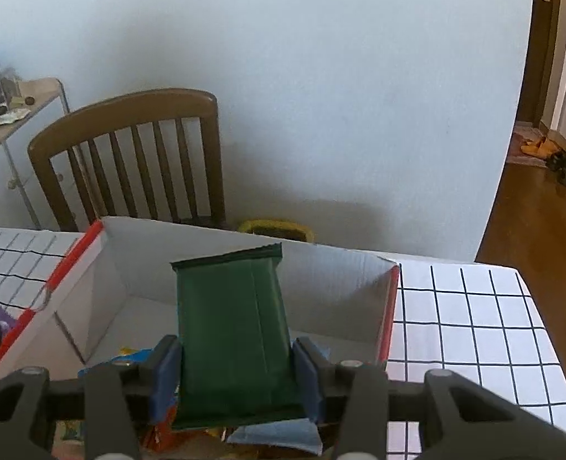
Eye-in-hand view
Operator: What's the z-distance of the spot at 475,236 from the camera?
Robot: 1.288 metres
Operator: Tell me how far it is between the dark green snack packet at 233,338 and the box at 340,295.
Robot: 0.226 metres
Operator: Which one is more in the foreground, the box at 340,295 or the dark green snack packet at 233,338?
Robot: The dark green snack packet
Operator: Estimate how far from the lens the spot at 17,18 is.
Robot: 0.886 metres
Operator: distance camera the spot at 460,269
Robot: 0.463 metres
